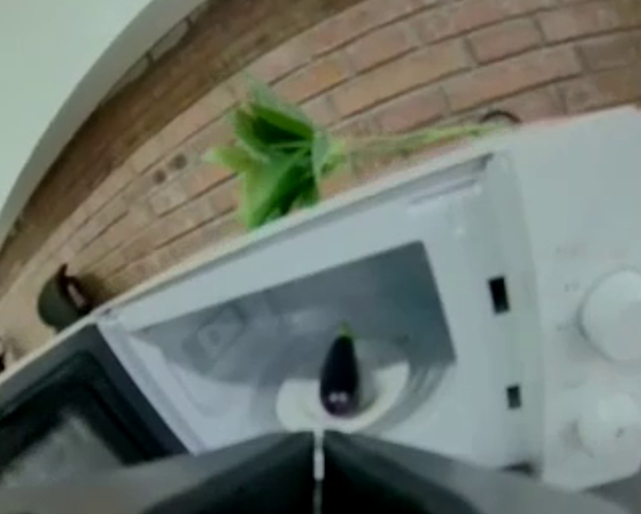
[request] Which is nearer in depth, the spot at 99,383 or the spot at 47,140? Format: JSON
[reply] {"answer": "spot at 99,383"}
[request] Report the depth value at the spot at 450,178. Give it in inches. Format: JSON
[reply] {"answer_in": 5}
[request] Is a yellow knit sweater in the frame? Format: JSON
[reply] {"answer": false}
[request] Where in the image do you see the open white microwave, and how far from the camera (in inches)? Format: JSON
[reply] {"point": [555, 281], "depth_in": 4}
[request] Between the small dark purple eggplant and the spot at 375,323, what's closest to the camera? Format: JSON
[reply] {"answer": "small dark purple eggplant"}
